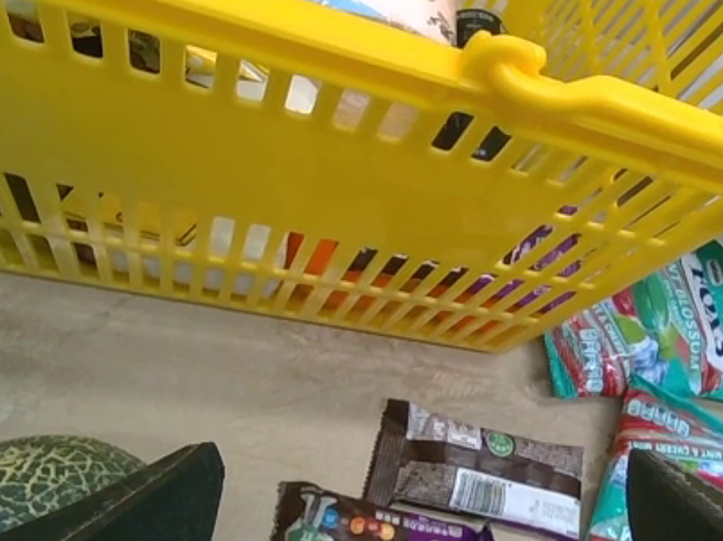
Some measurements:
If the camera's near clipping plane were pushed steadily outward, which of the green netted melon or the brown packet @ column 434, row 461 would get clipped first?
the green netted melon
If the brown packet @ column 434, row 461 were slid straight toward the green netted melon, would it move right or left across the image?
left
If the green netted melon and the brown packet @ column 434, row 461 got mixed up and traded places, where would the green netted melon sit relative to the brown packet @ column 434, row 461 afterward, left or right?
right
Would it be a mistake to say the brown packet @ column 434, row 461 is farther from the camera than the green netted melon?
no
